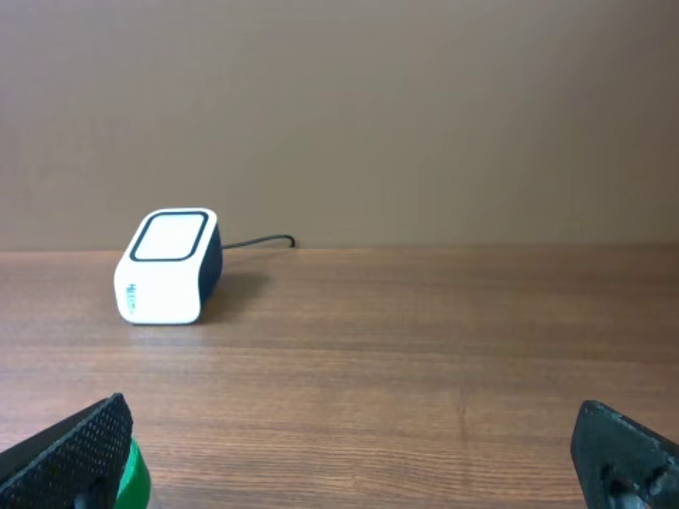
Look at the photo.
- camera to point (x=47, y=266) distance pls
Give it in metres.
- About 0.639 metres.
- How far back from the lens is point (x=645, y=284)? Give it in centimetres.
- About 51.3 centimetres.
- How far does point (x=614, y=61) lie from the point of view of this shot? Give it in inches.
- About 20.5 inches.
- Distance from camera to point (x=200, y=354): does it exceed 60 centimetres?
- No.
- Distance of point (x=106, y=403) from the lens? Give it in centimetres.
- About 8.8 centimetres.
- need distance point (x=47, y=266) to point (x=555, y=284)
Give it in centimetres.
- About 66.3 centimetres.
